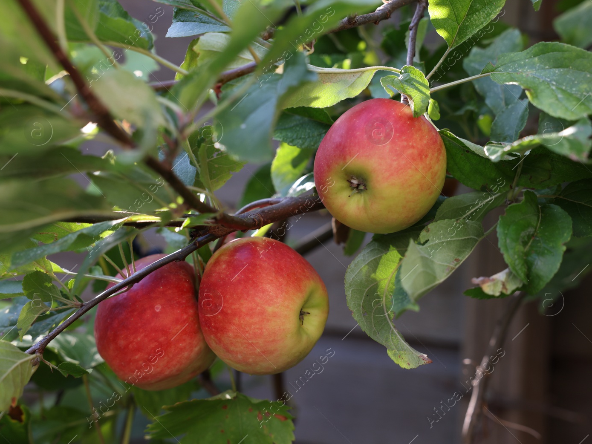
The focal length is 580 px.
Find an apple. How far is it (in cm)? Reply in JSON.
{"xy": [261, 305], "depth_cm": 29.4}
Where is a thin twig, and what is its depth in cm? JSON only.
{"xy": [198, 243], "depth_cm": 29.3}
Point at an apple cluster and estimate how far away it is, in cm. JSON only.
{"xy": [215, 323], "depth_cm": 29.8}
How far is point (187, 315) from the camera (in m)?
0.318
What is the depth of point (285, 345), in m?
0.299
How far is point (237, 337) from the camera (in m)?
0.293
